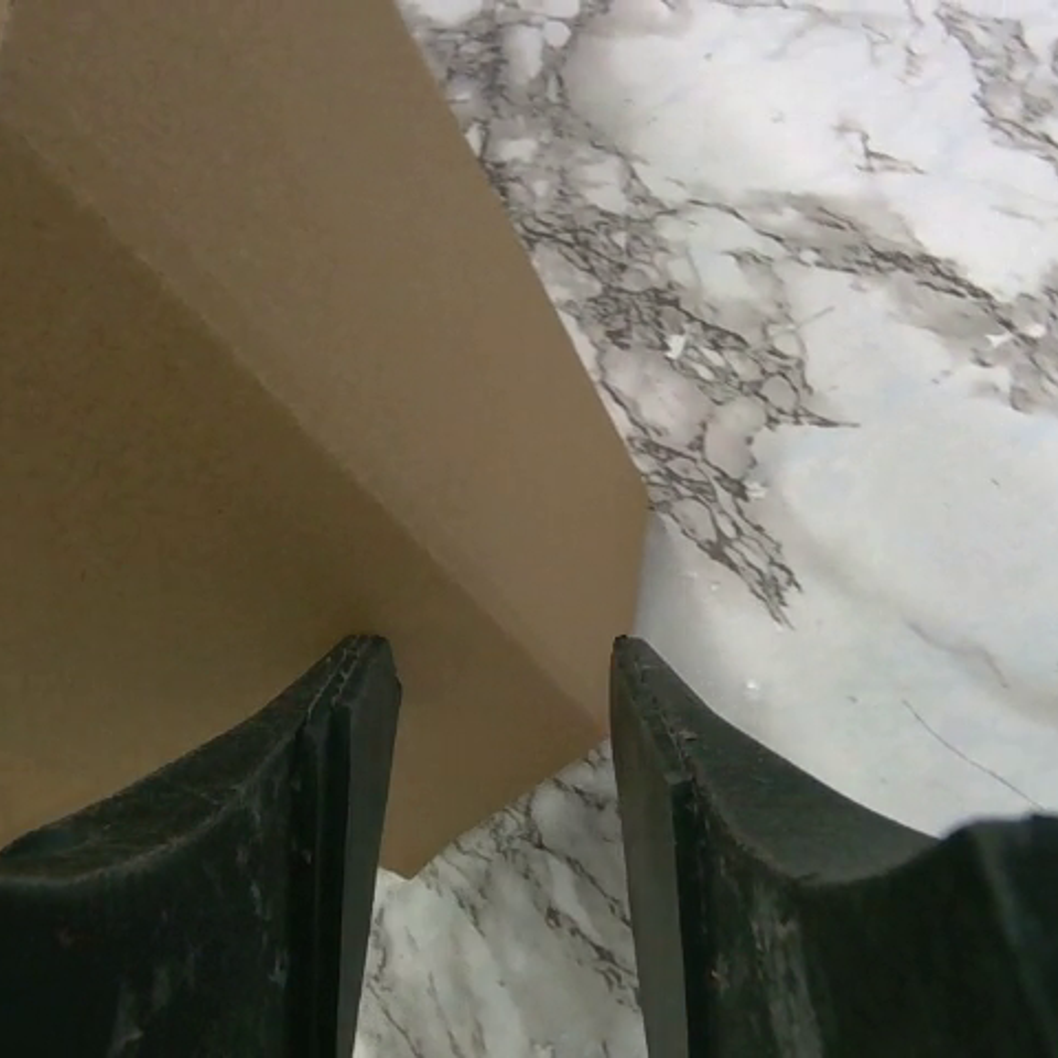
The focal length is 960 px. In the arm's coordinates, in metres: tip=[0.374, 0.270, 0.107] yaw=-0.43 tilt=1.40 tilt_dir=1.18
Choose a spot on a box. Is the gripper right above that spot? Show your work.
Box: at (133, 417)
Going straight down, the gripper lands at: (539, 703)
Offset right in the image: about -0.023 m
Offset up in the image: about 0.006 m
Image right, in the arm's axes = (cos(yaw), sin(yaw)) = (cos(-0.43), sin(-0.43)) = (0.909, -0.417)
Image up, in the arm's axes = (-sin(yaw), cos(yaw)) = (0.417, 0.909)
Move = offset right * image right + offset up * image up = -0.023 * (0.909, -0.417) + 0.006 * (0.417, 0.909) = (-0.018, 0.015) m
Target = tip + move = (0.374, 0.270) + (-0.018, 0.015) = (0.356, 0.285) m
Distance to move = sqrt((-0.018)^2 + 0.015^2) = 0.023 m
Lined up (within 0.02 m)? 0.023 >= 0.02, so no
